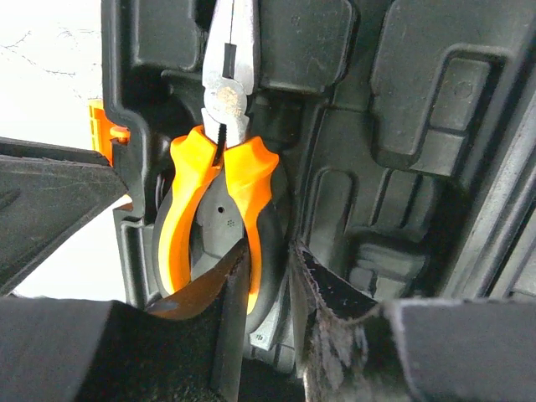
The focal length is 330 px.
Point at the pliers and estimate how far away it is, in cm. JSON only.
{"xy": [231, 54], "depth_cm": 10.7}
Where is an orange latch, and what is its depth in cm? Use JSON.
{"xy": [101, 141], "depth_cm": 15.9}
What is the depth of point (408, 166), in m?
0.112
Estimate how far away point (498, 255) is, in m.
0.111
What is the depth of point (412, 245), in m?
0.133
